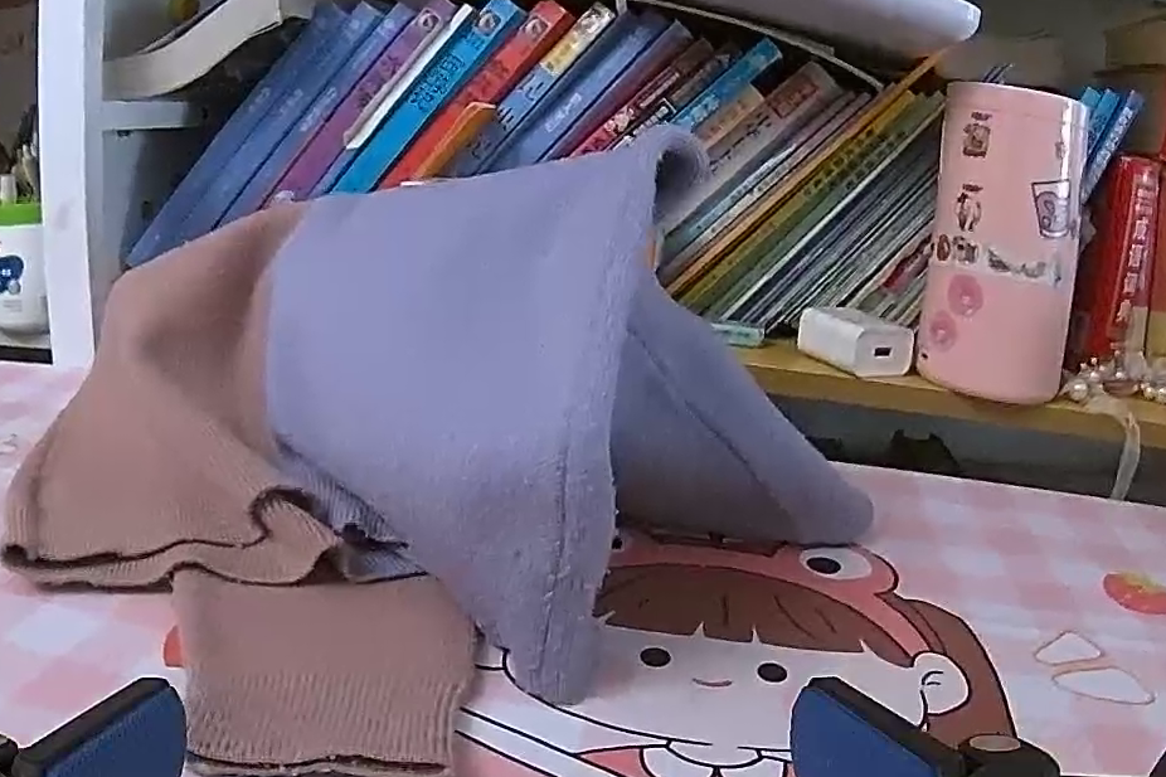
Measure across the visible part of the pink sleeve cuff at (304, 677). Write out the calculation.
Actual size ≈ 8.2 cm
Endpoints: (186, 674), (472, 682)
Size in pixels = √((472 − 186)² + (682 − 674)²) = 286 px
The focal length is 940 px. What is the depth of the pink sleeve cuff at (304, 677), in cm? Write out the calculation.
Distance from the camera = focal length × actual size ÷ size in pixels = 940 × 8.2 ÷ 286 = 27.0 cm
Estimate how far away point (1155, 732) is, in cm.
23.5
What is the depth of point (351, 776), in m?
0.228
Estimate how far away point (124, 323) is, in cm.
38.5
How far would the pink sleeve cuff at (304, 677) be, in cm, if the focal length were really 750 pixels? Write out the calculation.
Distance from the camera = focal length × actual size ÷ size in pixels = 750 × 8.2 ÷ 286 = 21.5 cm
